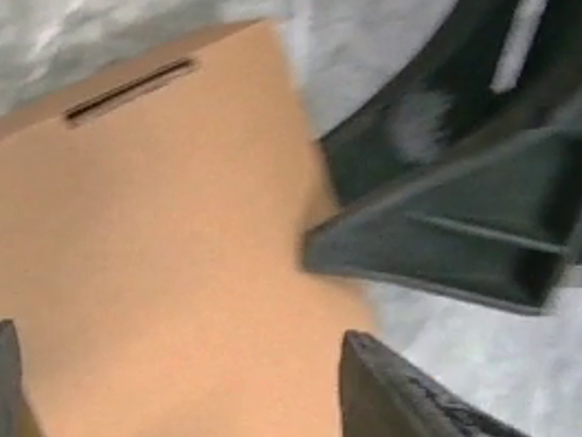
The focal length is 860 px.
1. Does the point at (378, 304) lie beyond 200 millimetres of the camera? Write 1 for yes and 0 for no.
1
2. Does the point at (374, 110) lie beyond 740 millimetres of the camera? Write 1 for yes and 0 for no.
0
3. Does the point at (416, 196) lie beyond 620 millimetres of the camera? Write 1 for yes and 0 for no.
0
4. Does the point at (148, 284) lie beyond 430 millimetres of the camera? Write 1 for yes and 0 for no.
0
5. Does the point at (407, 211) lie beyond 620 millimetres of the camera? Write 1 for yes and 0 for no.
0
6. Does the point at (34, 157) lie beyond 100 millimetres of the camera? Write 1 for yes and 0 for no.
1
